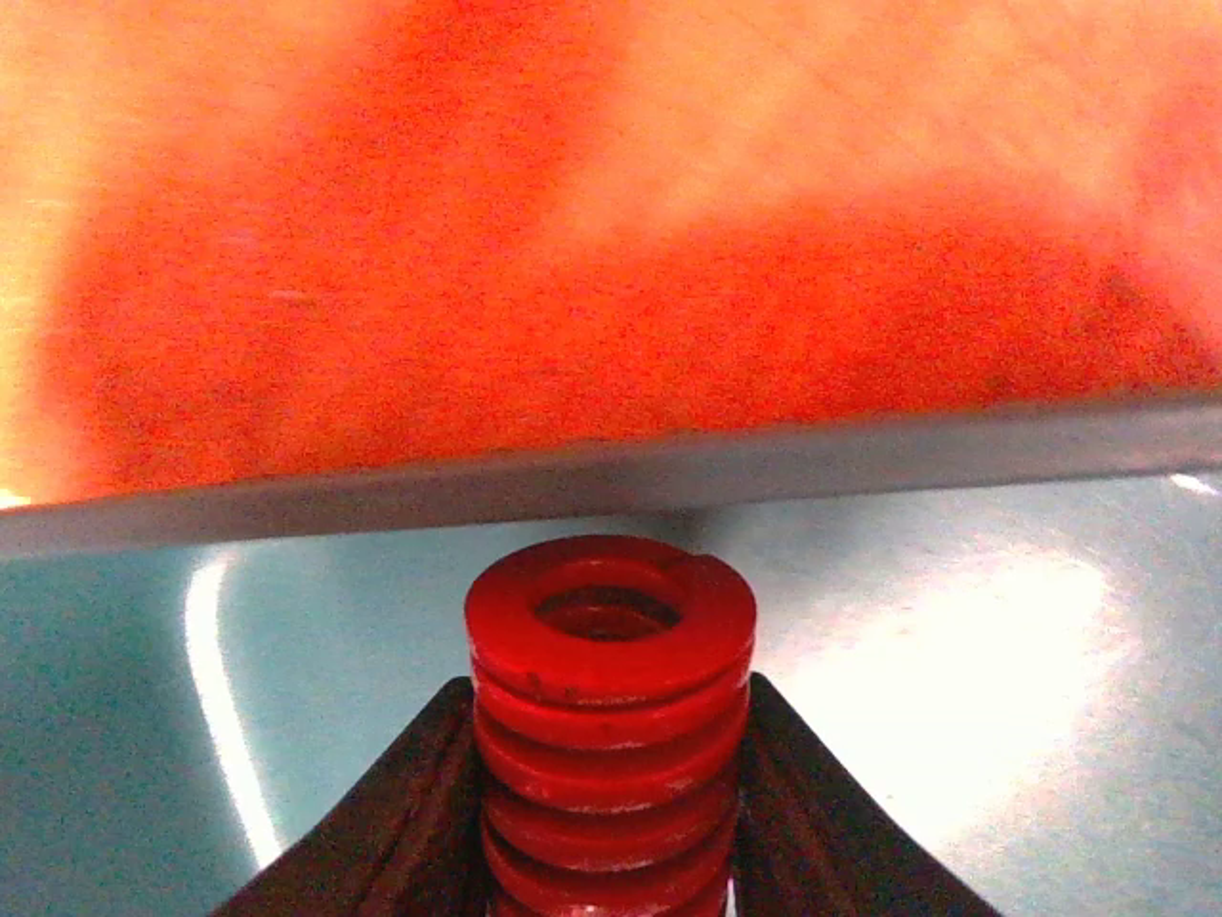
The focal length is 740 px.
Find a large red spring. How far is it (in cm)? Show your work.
Pixel: (642, 765)
Edge pixels: (476, 726), (743, 726)
Apparent size = 743 − 476 = 267 px
Physical size ≈ 2.8 cm
Depth = focal length × physical size ÷ apparent size = 740 × 2.8 ÷ 267 = 7.8 cm
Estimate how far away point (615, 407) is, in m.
0.132
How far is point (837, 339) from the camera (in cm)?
12.0
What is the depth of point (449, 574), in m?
0.145
